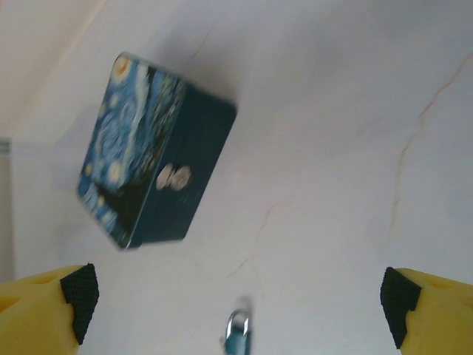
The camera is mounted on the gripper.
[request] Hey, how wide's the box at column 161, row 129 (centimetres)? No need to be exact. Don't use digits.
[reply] fourteen centimetres
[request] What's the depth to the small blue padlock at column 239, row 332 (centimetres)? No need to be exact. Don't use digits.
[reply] twenty-seven centimetres
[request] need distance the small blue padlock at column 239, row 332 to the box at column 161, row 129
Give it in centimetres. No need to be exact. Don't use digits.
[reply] twenty centimetres
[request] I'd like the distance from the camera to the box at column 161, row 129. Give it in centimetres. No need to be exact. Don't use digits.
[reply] twenty-five centimetres
